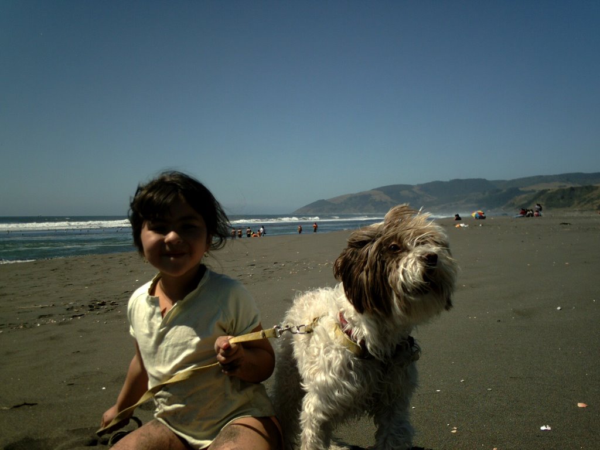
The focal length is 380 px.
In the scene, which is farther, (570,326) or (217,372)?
(570,326)

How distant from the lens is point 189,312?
2.21 meters

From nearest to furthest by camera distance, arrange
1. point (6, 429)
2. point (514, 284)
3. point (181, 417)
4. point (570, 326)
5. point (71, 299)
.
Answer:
1. point (181, 417)
2. point (6, 429)
3. point (570, 326)
4. point (514, 284)
5. point (71, 299)

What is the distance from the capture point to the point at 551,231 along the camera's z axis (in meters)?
14.7

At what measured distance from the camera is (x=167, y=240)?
2.12m

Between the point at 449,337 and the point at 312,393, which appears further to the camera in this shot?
the point at 449,337

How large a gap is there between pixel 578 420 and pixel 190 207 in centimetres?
293

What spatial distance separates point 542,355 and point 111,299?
273 inches

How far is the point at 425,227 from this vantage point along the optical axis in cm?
217

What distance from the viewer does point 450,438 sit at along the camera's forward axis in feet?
8.38

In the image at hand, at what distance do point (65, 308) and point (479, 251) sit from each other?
959 centimetres

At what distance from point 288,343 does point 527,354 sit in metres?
2.46

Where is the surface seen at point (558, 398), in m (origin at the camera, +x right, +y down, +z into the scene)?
(1.95, 1.31, 2.87)

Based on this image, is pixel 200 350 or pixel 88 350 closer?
pixel 200 350

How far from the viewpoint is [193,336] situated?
215 cm

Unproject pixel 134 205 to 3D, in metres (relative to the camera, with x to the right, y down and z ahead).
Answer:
(-1.02, -0.12, 2.34)

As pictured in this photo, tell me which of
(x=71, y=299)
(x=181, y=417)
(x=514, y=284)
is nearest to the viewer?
(x=181, y=417)

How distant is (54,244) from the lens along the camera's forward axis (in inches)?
924

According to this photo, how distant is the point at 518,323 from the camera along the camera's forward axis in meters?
4.54

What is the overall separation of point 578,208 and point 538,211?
58.5ft

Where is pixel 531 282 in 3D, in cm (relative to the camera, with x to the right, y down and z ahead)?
(378, 94, 624)

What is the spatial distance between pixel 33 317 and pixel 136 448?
5.42m

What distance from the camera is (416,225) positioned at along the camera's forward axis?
2.21 m
